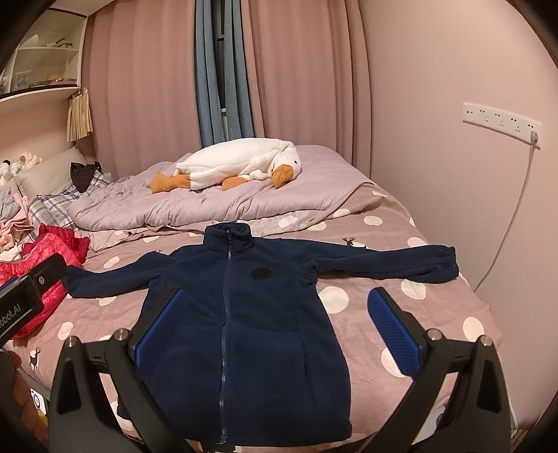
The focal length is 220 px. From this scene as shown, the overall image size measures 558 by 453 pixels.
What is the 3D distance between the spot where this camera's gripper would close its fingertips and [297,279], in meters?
0.339

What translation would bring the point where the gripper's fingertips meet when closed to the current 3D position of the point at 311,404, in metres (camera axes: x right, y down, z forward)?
(0.043, 0.216, 0.097)

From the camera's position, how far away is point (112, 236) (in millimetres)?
703

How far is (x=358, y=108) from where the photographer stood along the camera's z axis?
4.260 feet

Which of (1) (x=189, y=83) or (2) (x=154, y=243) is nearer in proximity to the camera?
(2) (x=154, y=243)

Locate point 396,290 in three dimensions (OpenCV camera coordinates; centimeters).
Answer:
(25.7, 13.7, 41.0)

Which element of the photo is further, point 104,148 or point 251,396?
point 104,148

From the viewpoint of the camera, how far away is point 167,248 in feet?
2.025

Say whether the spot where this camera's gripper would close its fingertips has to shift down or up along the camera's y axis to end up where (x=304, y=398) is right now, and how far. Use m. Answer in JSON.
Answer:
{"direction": "down", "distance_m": 0.210}

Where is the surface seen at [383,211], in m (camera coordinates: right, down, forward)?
(0.372, -0.059, 0.705)

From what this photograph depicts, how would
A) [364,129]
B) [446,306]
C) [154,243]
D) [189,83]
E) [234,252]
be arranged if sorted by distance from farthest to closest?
[364,129]
[189,83]
[154,243]
[234,252]
[446,306]

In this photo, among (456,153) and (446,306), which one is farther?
(456,153)

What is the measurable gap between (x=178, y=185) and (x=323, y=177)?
645mm

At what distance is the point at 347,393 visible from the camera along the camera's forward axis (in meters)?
0.236

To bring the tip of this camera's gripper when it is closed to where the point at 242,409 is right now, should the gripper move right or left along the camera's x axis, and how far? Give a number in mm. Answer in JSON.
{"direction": "left", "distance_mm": 55}

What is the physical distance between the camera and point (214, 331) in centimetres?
35.0

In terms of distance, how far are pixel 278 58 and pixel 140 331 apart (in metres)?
1.570

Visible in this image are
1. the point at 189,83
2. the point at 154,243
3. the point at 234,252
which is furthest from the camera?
the point at 189,83

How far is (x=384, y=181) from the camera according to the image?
54.37 inches

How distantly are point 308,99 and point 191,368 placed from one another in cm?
153.2

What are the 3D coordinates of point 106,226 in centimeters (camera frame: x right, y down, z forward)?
(-79.4, -0.8, 74.3)

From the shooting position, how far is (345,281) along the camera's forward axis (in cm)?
45.7

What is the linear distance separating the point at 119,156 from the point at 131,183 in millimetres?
474

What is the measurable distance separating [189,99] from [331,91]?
987mm

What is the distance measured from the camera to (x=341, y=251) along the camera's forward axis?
523 mm

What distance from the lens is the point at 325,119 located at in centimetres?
134.8

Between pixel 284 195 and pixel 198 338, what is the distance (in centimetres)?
56.8
